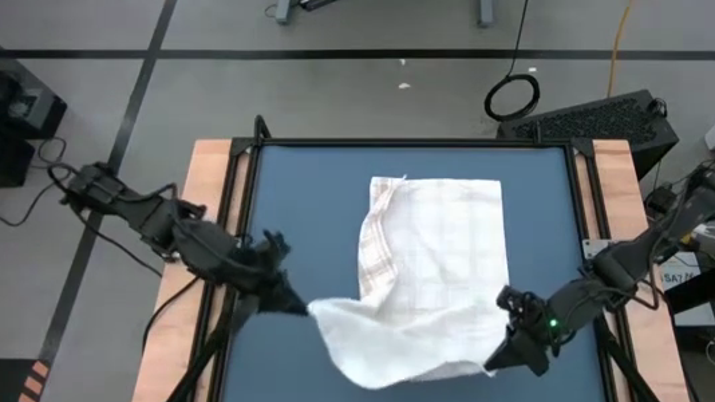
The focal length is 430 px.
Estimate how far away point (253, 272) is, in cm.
63.0
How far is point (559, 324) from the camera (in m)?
0.652
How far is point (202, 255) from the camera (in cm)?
55.6
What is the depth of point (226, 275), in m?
0.634
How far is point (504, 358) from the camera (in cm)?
68.4
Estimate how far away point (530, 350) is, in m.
0.599
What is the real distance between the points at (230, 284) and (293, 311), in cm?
10.4
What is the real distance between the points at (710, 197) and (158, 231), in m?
0.818
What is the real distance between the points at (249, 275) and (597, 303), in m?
0.492
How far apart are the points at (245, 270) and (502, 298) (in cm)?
39.2
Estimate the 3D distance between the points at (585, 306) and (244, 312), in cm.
46.2
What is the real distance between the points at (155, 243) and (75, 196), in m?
0.222
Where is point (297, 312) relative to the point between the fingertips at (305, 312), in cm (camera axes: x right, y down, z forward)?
-1.1, -0.2, -0.8
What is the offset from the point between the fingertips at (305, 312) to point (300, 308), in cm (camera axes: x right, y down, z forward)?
-0.6, -0.9, -1.2
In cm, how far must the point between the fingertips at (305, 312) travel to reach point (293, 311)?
2.1
